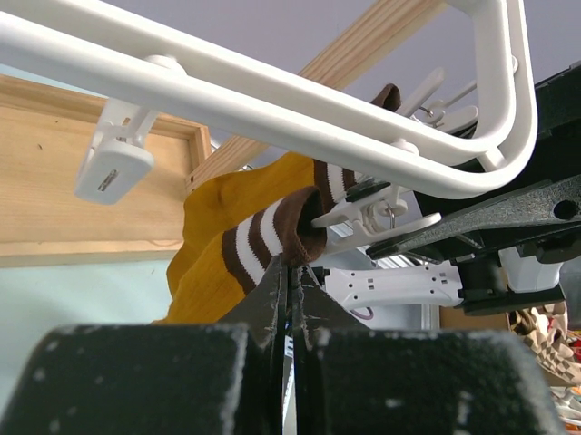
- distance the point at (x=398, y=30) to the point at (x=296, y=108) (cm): 26.5
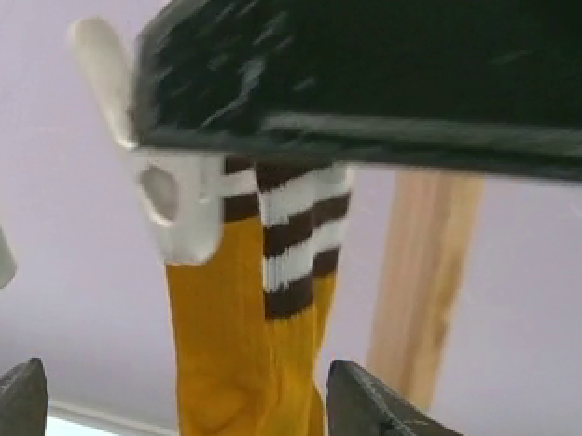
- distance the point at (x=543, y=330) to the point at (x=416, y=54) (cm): 55.1
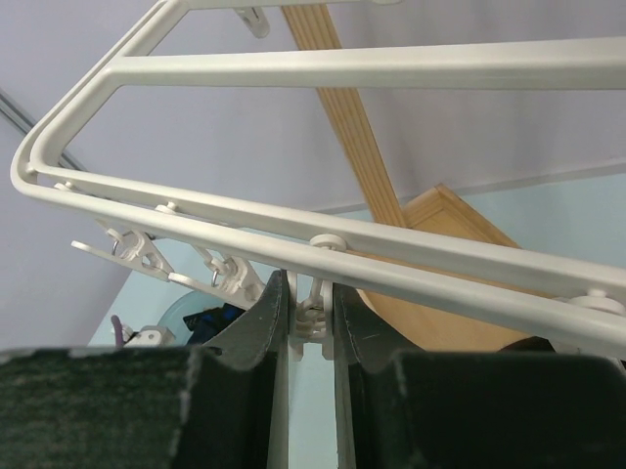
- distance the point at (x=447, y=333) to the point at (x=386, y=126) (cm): 35.2
